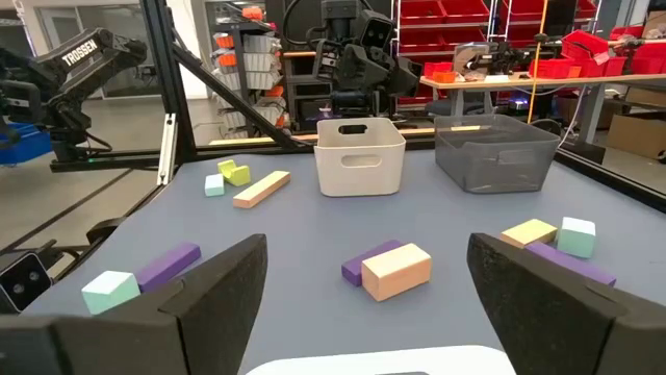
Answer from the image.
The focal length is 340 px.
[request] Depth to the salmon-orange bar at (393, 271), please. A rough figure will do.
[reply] 12 inches.
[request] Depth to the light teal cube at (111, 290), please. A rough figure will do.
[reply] 12 inches.
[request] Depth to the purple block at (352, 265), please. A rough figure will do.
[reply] 13 inches.
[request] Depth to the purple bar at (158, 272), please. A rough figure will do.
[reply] 13 inches.
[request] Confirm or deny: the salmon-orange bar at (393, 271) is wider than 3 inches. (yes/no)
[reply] No.
